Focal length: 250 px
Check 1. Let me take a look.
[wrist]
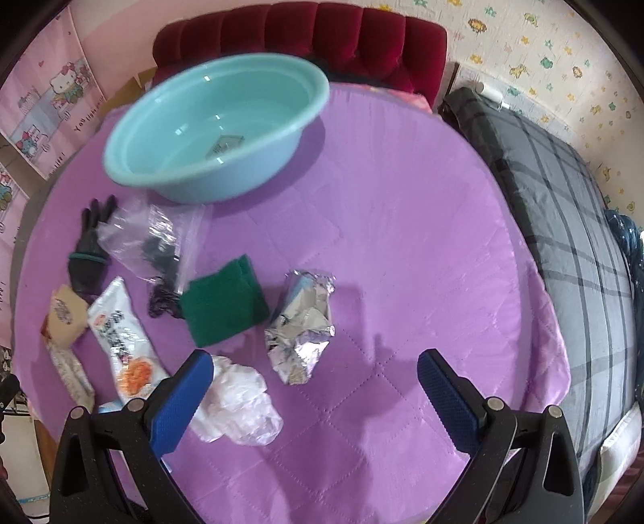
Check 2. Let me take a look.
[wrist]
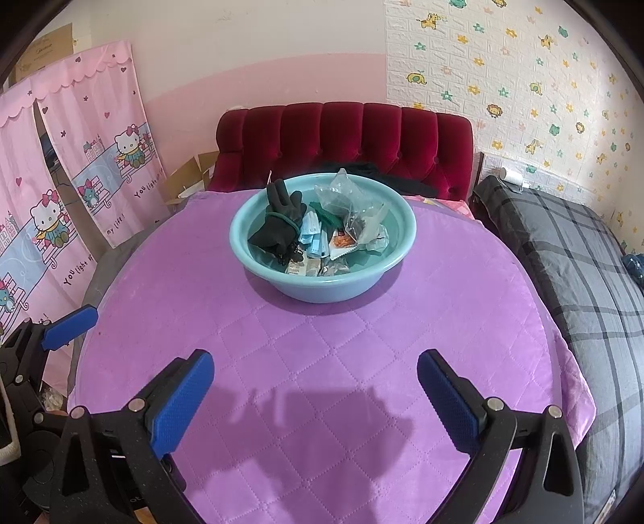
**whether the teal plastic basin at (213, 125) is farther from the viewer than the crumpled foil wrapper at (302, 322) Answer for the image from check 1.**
yes

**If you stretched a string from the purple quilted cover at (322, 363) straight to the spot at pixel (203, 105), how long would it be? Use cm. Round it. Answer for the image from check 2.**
144 centimetres

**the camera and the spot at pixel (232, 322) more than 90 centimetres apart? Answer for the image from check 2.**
no

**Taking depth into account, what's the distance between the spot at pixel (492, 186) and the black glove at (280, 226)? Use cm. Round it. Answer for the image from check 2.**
122 centimetres

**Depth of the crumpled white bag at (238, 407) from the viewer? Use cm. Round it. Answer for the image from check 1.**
15 centimetres

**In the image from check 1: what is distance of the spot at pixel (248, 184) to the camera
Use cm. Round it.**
23 centimetres

